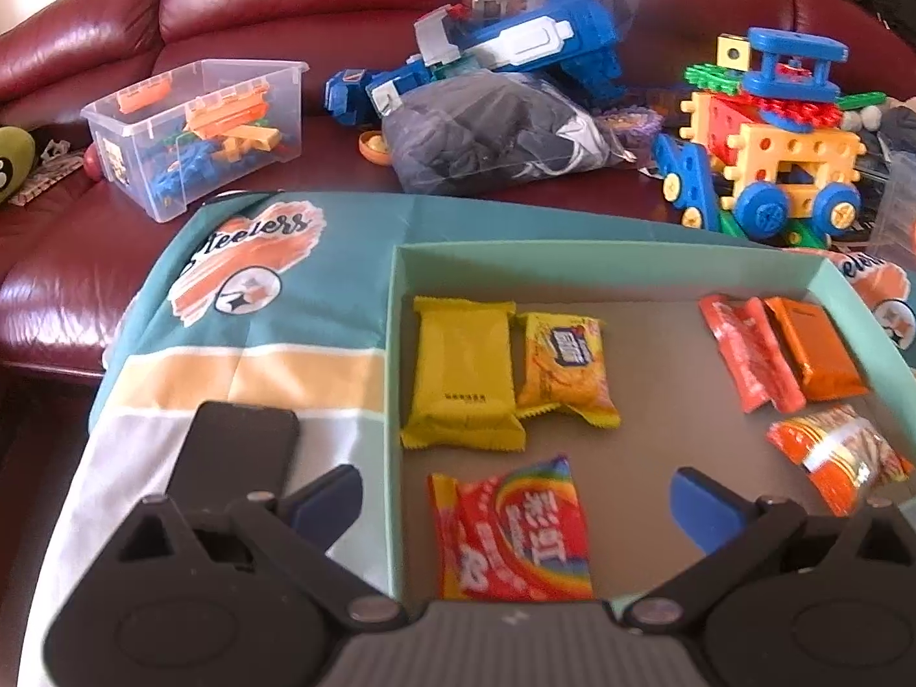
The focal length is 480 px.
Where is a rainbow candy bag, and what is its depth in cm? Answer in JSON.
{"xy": [515, 540], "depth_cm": 22.1}
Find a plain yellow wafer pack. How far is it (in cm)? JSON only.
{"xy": [462, 378], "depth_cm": 28.4}
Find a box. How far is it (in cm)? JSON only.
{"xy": [723, 255], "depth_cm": 35.8}
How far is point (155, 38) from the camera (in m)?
0.707
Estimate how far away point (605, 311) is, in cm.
36.7
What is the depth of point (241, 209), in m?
0.419
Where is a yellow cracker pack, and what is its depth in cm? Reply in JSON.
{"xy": [566, 371], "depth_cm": 29.6}
